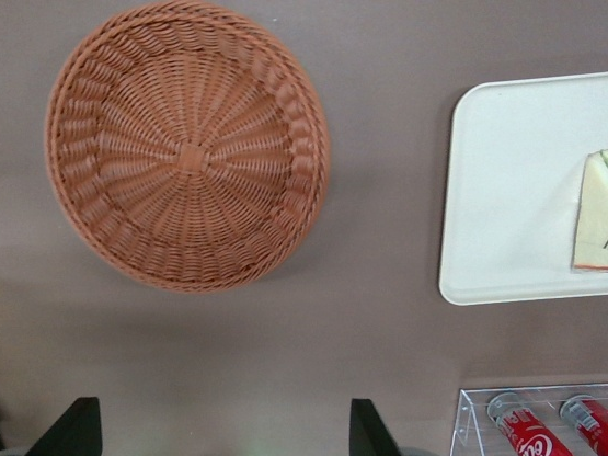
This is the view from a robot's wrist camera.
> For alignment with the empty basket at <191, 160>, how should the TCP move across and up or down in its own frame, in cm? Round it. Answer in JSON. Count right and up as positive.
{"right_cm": -6, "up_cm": 12}
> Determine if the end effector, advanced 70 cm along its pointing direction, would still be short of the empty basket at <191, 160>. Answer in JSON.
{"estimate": false}
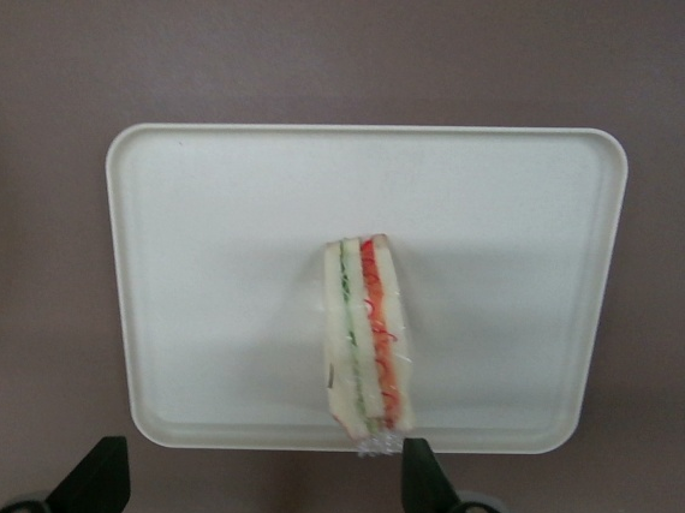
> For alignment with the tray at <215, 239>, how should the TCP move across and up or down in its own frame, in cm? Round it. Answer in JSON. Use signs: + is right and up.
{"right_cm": -6, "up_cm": 6}
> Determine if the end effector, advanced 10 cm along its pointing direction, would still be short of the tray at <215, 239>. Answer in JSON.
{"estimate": true}
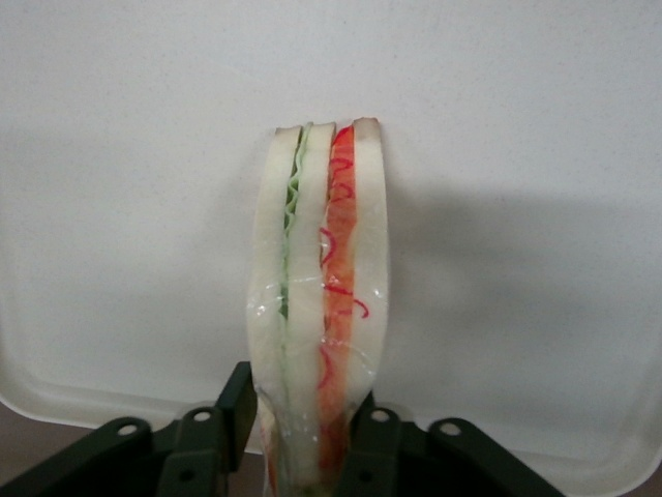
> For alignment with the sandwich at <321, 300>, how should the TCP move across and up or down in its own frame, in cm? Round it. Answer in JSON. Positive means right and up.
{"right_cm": 1, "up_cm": 4}
